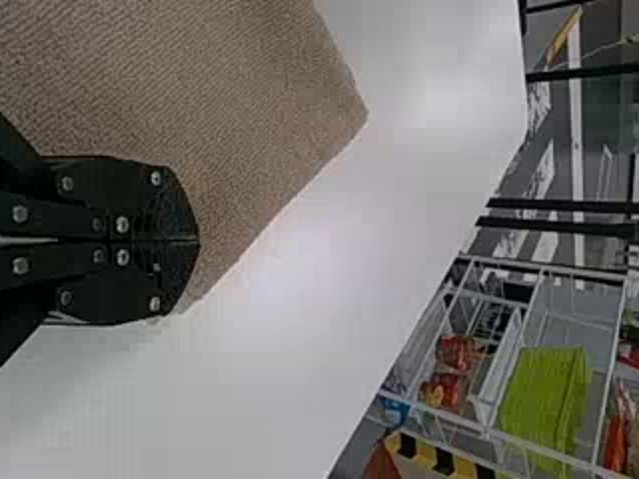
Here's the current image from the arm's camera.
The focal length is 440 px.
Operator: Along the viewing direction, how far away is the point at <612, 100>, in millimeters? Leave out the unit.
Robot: 6542
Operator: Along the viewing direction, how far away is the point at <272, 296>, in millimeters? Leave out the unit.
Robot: 303
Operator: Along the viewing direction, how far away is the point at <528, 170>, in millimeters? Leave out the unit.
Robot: 3466
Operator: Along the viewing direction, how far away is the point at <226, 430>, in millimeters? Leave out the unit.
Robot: 283
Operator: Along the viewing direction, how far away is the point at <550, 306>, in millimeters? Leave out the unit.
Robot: 1940
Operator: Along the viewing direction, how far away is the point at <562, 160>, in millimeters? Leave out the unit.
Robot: 4392
